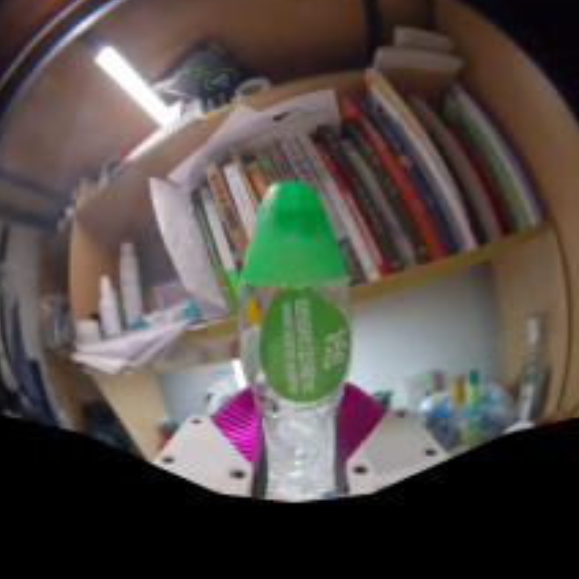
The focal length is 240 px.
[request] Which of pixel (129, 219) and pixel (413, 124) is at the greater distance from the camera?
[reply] Pixel (129, 219)
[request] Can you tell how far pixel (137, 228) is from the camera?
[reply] 59.7 centimetres
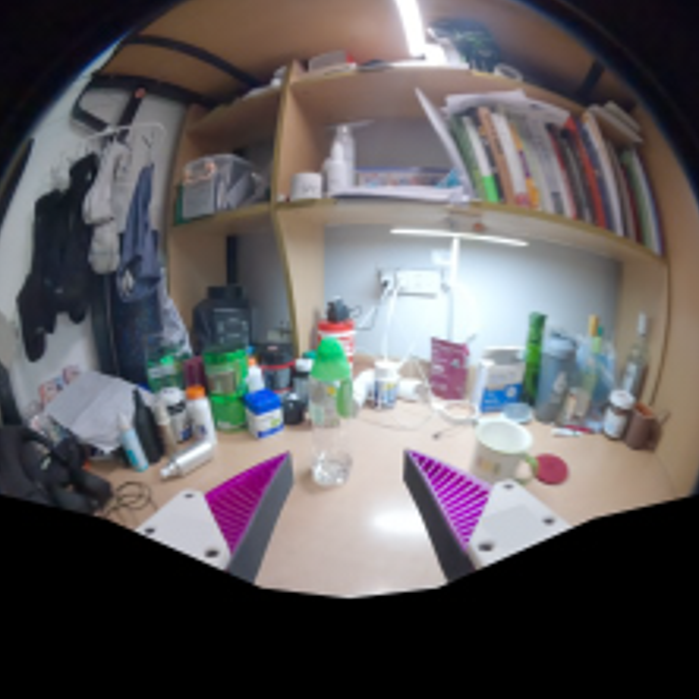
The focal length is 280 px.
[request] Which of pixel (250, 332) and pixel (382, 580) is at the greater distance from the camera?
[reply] Pixel (250, 332)
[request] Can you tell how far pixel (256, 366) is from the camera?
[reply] 61.0 centimetres
